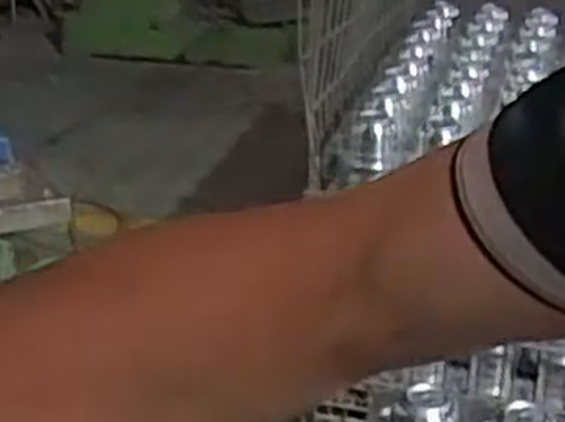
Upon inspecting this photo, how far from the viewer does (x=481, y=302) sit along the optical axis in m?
0.357

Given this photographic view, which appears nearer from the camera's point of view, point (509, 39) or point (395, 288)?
point (395, 288)

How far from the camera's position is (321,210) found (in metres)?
0.406

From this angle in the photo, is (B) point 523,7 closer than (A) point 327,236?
No

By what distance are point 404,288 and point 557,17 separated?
1.751m

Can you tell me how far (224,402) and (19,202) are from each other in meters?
0.390

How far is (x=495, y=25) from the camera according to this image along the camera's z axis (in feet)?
6.532

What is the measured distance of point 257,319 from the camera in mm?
383

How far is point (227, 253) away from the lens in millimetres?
386

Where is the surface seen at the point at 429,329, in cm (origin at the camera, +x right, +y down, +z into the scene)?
(5.3, 4.3, 37.2)

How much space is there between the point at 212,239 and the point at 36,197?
1.235ft

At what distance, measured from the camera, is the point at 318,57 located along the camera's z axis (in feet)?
5.085

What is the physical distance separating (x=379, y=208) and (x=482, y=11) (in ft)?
5.728

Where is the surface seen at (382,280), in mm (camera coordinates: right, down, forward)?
(36, 25, 370)

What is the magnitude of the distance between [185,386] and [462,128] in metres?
1.199

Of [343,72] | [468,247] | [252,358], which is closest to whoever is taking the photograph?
[468,247]

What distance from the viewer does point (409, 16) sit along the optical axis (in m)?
2.069

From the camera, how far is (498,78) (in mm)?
1736

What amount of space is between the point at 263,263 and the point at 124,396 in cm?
7.2

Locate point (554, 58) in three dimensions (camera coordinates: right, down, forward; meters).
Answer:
(0.493, -0.276, 1.858)

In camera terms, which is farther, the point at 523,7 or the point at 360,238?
the point at 523,7

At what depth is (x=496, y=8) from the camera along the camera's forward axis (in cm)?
207.2

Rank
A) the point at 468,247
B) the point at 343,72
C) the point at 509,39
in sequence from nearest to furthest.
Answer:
the point at 468,247 → the point at 343,72 → the point at 509,39
